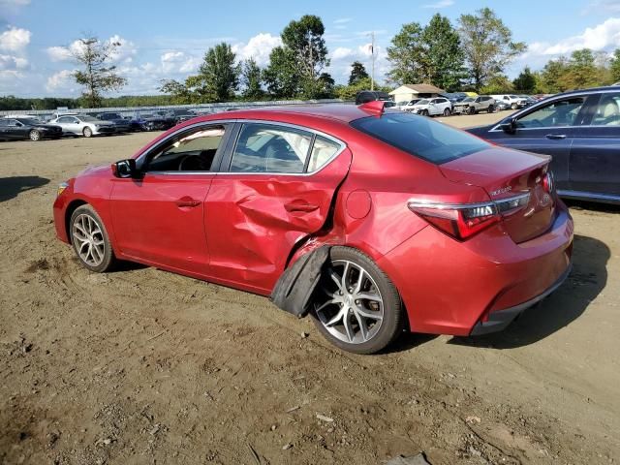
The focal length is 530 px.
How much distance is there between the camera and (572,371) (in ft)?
10.4

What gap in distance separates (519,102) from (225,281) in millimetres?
58938

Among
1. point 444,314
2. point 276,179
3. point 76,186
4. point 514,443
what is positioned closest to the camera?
point 514,443

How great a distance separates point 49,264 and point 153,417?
3.29 meters

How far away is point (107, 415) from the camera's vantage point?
9.55ft

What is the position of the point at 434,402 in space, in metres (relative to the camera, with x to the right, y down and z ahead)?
(0.69, 0.94, 2.92)

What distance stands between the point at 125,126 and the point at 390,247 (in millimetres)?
34682

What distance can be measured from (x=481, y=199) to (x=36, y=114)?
46.2 meters

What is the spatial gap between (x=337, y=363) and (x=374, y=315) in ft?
1.29

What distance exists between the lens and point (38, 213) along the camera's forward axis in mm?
7914

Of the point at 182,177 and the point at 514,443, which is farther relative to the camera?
the point at 182,177

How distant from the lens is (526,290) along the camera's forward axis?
3.09 meters

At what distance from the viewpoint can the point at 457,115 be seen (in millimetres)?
47094

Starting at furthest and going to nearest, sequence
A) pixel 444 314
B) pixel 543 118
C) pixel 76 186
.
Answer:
1. pixel 543 118
2. pixel 76 186
3. pixel 444 314

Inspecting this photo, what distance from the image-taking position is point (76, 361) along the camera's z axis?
3514mm

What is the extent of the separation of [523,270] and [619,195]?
3846 mm

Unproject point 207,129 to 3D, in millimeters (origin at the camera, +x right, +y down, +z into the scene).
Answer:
(-829, -837, 4281)

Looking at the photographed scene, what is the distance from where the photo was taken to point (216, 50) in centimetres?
7625

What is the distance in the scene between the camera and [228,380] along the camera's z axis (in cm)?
322

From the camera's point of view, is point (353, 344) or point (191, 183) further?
point (191, 183)

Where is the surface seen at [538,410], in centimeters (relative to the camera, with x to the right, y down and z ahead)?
(121, 95, 281)

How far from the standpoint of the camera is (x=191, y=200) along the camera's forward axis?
4.07m

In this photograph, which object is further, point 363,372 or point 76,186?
point 76,186
